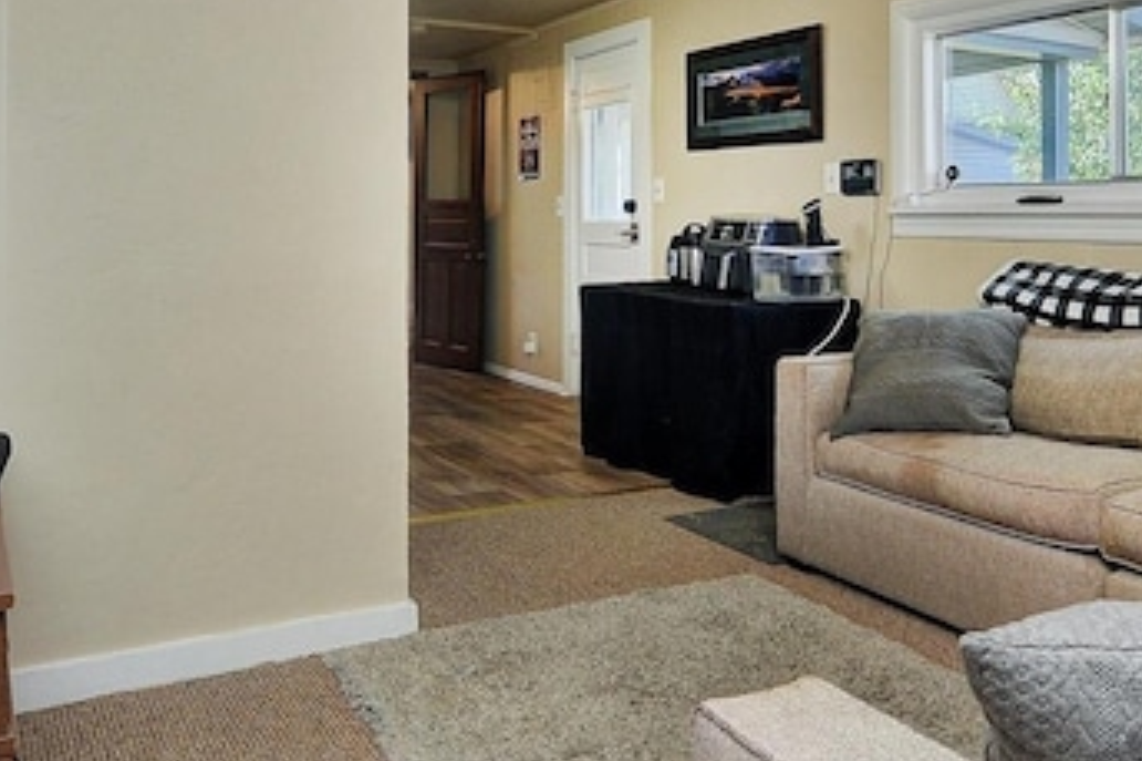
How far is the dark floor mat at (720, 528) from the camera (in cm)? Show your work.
Edges: (670, 522), (775, 522)
Actual span ~ 35.8 cm
Apparent span = 775 - 670 = 105 px
Focal length ~ 1130 px
Distance = focal length * actual span / apparent span = 1130 * 35.8 / 105 = 385.3 cm
